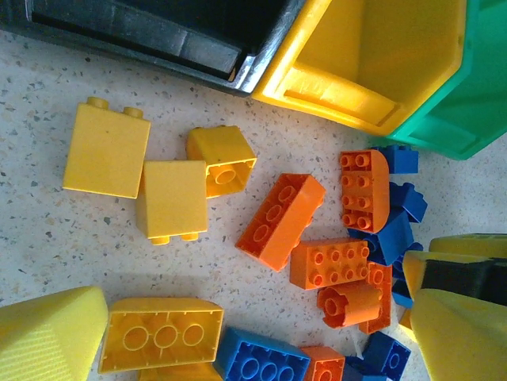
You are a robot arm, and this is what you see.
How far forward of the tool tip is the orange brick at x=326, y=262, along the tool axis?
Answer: Estimated 11 centimeters.
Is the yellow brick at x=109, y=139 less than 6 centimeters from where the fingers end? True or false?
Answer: False
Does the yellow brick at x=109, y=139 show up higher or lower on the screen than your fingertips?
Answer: The yellow brick at x=109, y=139 is higher in the image.
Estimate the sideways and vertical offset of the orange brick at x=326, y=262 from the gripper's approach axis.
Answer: The gripper should go 5 centimeters to the right and 8 centimeters down.
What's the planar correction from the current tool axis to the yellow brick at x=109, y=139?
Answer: To line the gripper up with the yellow brick at x=109, y=139 in its own frame, it should move 7 centimeters to the left and 3 centimeters up.
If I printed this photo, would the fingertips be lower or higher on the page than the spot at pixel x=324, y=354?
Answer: In the photo, the fingertips appear higher than the spot at pixel x=324, y=354.
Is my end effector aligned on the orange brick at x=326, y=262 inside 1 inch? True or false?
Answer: False
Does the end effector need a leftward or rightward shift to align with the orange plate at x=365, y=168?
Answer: My answer: right.
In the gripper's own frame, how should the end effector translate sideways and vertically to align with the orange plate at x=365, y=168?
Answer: The sideways and vertical offset from the gripper's axis to the orange plate at x=365, y=168 is 8 centimeters to the right and 2 centimeters down.
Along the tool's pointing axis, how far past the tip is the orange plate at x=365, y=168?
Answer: Around 15 centimeters to go.
